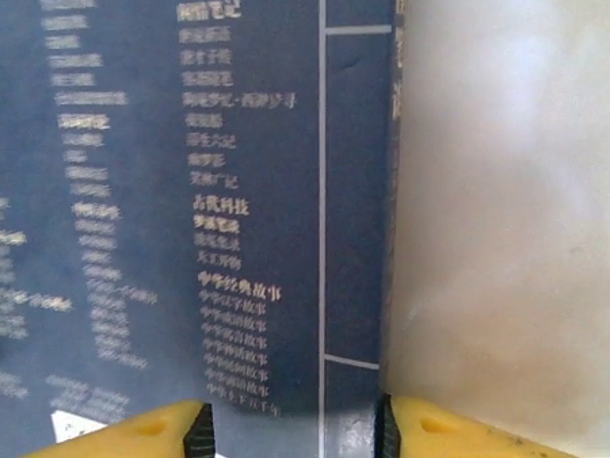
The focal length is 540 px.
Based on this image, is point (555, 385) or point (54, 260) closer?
point (555, 385)

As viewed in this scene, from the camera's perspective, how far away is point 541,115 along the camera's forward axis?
7.7 cm

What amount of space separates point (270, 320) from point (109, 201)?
3.8 centimetres

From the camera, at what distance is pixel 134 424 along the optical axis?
0.079m

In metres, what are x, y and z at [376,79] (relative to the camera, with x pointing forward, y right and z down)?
(0.075, 0.010, -0.021)

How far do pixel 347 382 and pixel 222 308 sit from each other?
2.6cm

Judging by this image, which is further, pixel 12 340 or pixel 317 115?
pixel 12 340

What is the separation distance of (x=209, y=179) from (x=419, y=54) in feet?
0.129

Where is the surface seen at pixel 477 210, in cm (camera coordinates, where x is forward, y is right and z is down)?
(8.4, 2.7, -0.3)

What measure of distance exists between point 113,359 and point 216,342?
28 mm

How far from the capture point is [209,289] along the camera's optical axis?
0.320 ft

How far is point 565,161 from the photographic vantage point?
0.256ft

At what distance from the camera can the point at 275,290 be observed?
9.2cm

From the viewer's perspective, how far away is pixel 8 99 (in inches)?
3.98

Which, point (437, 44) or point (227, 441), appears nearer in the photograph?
point (437, 44)

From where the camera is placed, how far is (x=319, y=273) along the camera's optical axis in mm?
88

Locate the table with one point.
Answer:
[559, 165]

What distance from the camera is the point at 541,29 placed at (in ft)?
0.242
